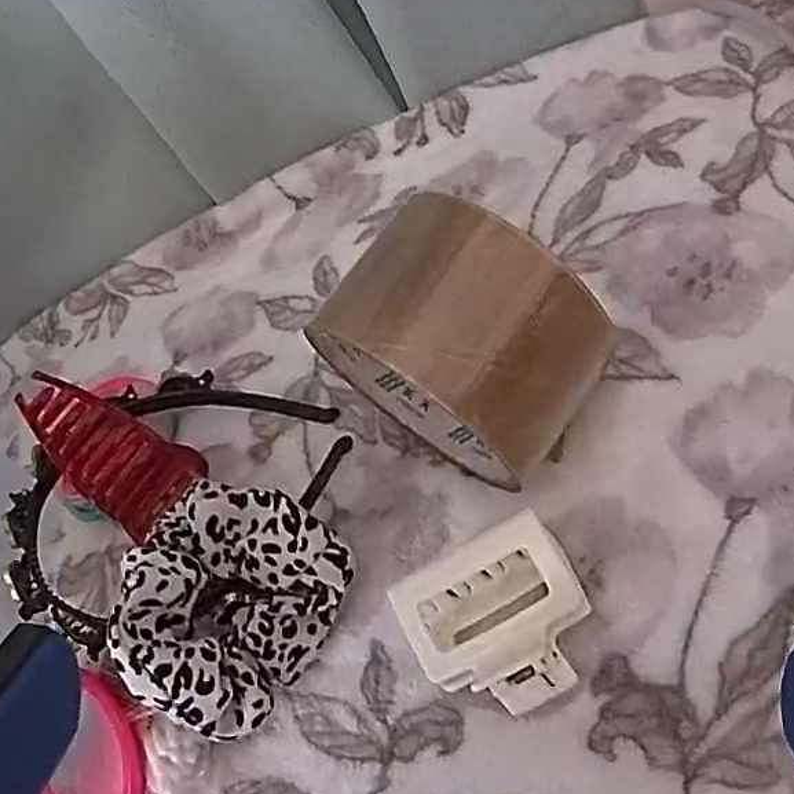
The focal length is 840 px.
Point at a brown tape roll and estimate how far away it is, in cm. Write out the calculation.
Pixel: (457, 322)
Edges: (362, 256), (575, 409)
Span in the image = √((575 - 362)² + (409 - 256)²) = 262 px
Actual span ≈ 7.8 cm
Distance from the camera = focal length × actual span / span in the image = 840 × 7.8 / 262 = 25.0 cm
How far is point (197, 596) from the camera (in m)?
0.254
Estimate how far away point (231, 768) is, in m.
0.263
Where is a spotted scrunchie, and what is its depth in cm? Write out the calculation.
Pixel: (235, 589)
Edges: (144, 543), (304, 669)
Span in the image = √((304 - 144)² + (669 - 543)²) = 204 px
Actual span ≈ 6.6 cm
Distance from the camera = focal length × actual span / span in the image = 840 × 6.6 / 204 = 27.2 cm
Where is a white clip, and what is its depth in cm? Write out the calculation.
Pixel: (487, 614)
Edges: (423, 667), (579, 582)
Span in the image = √((579 - 423)² + (667 - 582)²) = 178 px
Actual span ≈ 5.1 cm
Distance from the camera = focal length × actual span / span in the image = 840 × 5.1 / 178 = 24.1 cm
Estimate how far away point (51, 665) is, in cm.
9.9
